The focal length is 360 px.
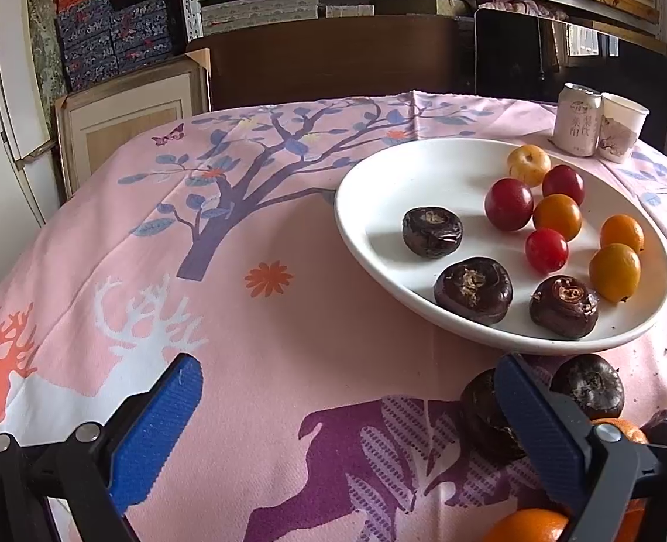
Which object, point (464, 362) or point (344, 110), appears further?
point (344, 110)

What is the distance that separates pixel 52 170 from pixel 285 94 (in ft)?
3.215

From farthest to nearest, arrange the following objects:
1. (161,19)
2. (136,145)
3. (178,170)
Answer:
(161,19)
(136,145)
(178,170)

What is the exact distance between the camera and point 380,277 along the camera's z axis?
17.9cm

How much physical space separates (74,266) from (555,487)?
13.44 inches

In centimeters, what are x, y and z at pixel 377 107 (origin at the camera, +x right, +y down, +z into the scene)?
(6.5, -24.4, 49.6)

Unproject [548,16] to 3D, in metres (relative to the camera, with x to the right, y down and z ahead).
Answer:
(0.828, -0.983, 0.947)

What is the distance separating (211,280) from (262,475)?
143mm

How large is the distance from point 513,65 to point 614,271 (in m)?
1.074

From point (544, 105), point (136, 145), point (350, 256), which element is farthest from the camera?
point (544, 105)

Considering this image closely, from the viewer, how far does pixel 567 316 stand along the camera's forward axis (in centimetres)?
15.8

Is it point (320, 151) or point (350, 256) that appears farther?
point (320, 151)

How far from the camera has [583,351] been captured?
0.133 meters

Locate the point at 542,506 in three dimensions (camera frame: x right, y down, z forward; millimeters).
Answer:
(90, 105, 113)

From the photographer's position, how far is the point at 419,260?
0.755 ft

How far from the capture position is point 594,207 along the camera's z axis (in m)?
0.260

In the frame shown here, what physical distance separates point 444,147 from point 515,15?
958 mm

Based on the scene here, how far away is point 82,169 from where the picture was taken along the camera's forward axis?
3.512 ft

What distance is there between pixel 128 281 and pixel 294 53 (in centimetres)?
103.2

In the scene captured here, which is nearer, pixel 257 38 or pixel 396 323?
pixel 396 323

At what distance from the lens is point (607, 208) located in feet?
0.818

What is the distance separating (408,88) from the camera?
1.058 metres

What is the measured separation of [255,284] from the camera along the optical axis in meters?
0.236
